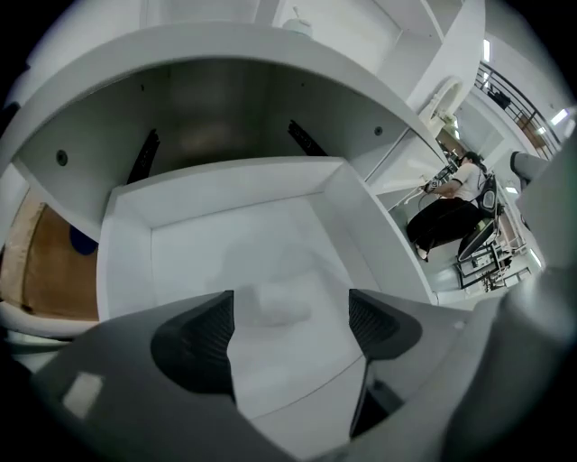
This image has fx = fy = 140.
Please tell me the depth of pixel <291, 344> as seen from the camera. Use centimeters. Close to 13.6 centimeters.
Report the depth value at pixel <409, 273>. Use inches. The depth is 6.0 inches.
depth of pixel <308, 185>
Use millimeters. 229 millimeters or so.
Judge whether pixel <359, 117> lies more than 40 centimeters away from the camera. No
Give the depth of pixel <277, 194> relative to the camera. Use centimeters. Its depth is about 21.3 centimeters.
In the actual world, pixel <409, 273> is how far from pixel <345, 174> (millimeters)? Roughly 185 millimeters in a straight line.
